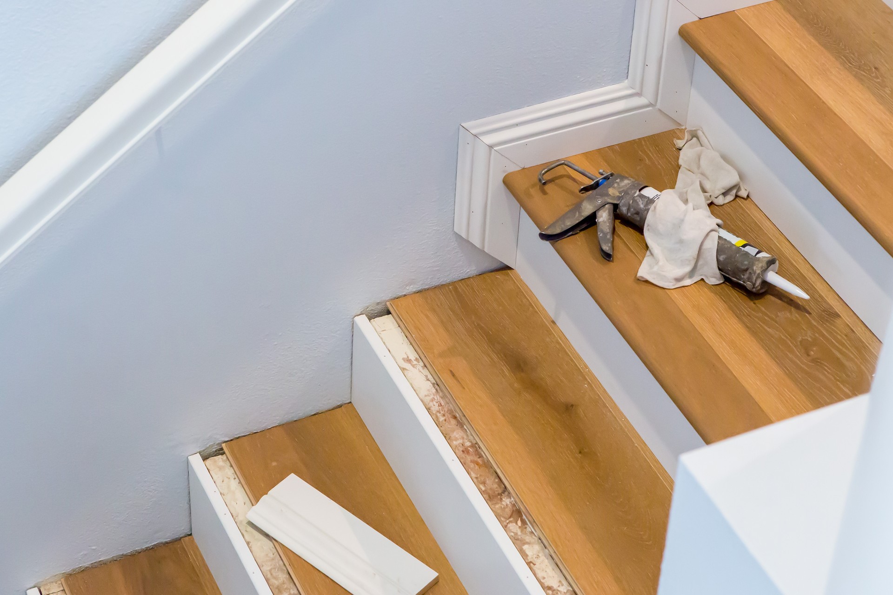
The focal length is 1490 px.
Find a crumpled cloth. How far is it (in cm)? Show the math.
Pixel: (689, 217)
Edge pixels: (668, 288), (709, 142)
Size in pixels = √((709 - 668)² + (288 - 142)²) = 152 px
Real size ≈ 21.0 cm
Distance = focal length × real size / size in pixels = 1490 × 21.0 / 152 = 205.9 cm
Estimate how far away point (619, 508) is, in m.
2.04
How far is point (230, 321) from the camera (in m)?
2.18
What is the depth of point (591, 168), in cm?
223.0
